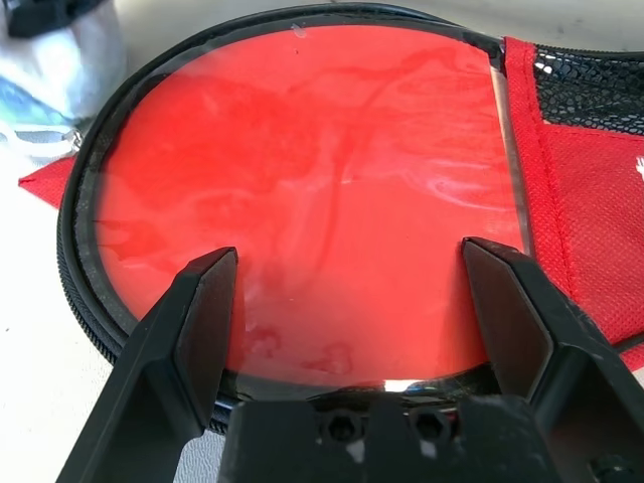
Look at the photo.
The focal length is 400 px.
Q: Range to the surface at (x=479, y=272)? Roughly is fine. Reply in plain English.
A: Close to 11 cm.
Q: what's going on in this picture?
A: a black gripper is positioned over a rounded, black-edged zippered case with a shiny red surface showing through its clear cover, with red fabric and mesh to the right and a pale bluish bag in the top left corner.
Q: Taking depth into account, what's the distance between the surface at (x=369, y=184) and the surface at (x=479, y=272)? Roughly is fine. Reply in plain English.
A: 5 cm or so.
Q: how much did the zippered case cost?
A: i can't tell what the case cost from a photo.
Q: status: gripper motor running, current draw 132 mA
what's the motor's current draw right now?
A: the gripper motor is drawing 132 mA.
